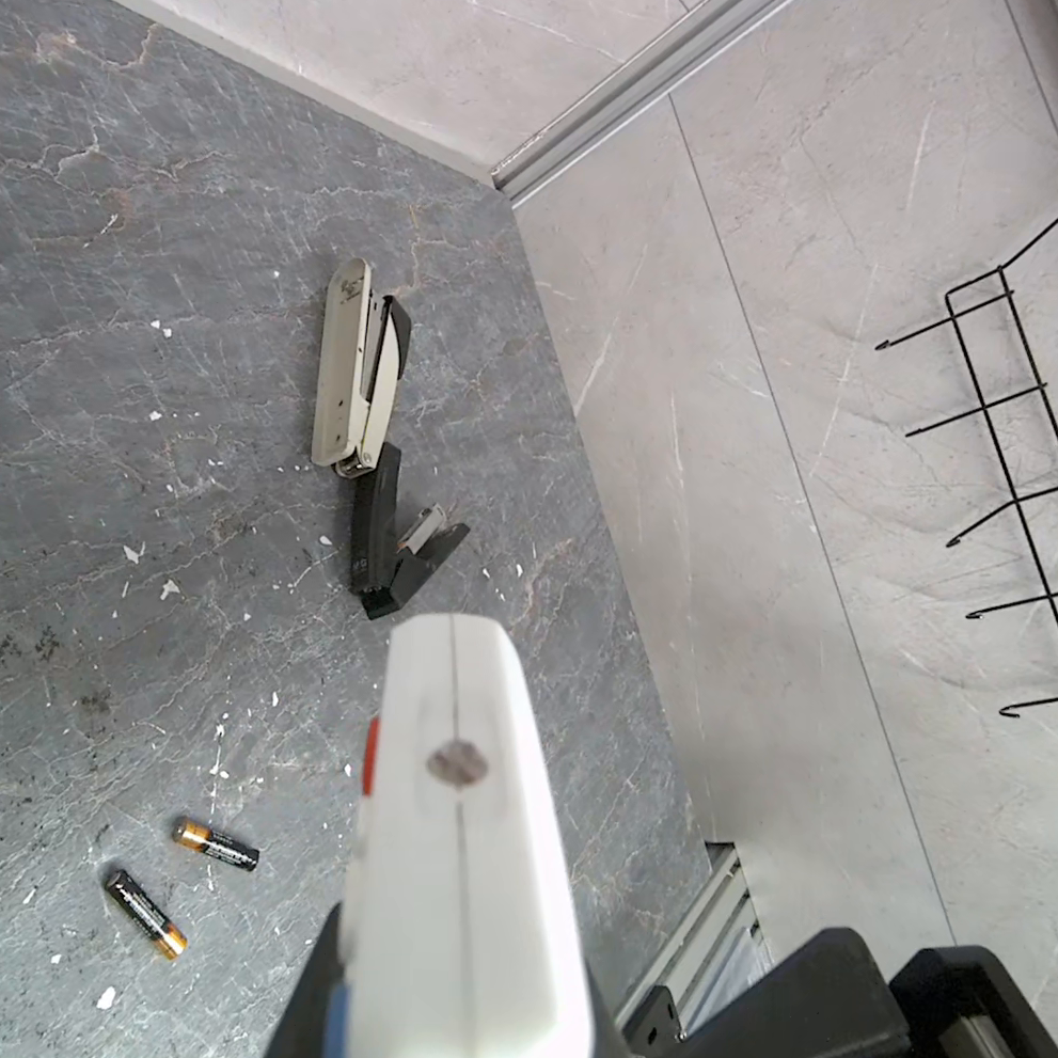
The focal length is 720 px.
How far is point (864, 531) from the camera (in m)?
0.663
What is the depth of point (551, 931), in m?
0.061
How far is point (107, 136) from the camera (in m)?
0.417
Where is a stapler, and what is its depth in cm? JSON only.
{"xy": [366, 326], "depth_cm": 49.9}
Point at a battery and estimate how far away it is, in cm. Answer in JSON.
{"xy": [124, 891], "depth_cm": 30.6}
